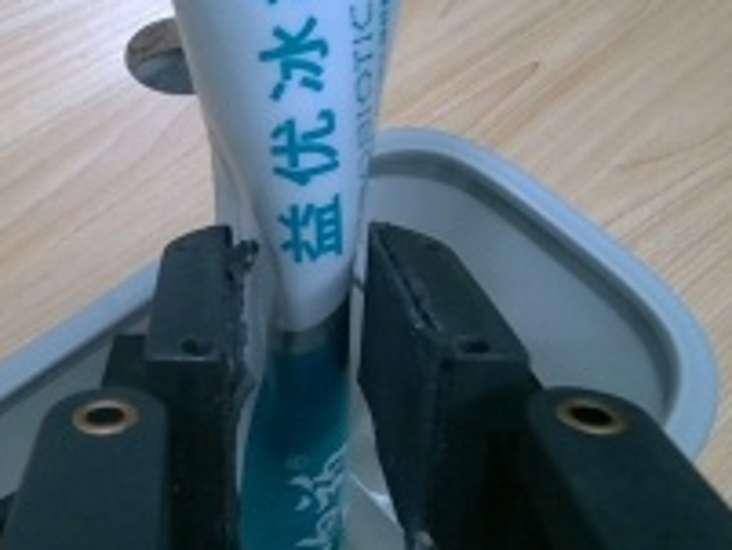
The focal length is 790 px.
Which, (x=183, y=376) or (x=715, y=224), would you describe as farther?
(x=715, y=224)

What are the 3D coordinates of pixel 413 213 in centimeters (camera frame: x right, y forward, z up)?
(0.9, 16.1, 1.2)

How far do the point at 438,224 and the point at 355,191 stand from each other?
0.272ft

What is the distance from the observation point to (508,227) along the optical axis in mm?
154

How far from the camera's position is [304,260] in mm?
80

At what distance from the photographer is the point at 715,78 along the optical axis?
14.14 inches

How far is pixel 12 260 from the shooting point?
0.25 meters

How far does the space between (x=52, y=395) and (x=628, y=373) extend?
0.10 m

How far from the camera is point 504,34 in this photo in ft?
1.17

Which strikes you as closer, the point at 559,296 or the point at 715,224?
the point at 559,296

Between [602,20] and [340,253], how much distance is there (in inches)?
12.92

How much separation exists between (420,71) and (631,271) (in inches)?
8.28

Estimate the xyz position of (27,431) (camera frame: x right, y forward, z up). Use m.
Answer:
(-0.053, 0.117, -0.025)

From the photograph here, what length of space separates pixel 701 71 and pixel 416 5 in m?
0.12

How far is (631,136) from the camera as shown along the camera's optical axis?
33.1 centimetres

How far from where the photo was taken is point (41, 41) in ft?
1.02

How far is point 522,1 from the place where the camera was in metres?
0.37

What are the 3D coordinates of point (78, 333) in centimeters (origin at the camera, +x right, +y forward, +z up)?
(-4.5, 11.8, -0.9)

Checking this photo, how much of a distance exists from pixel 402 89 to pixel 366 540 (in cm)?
18.8

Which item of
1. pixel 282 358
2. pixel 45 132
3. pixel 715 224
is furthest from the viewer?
pixel 715 224

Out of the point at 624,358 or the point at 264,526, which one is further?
the point at 624,358

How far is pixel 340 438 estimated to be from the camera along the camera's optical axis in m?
0.10

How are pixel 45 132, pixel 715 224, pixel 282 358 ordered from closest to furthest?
pixel 282 358 < pixel 45 132 < pixel 715 224
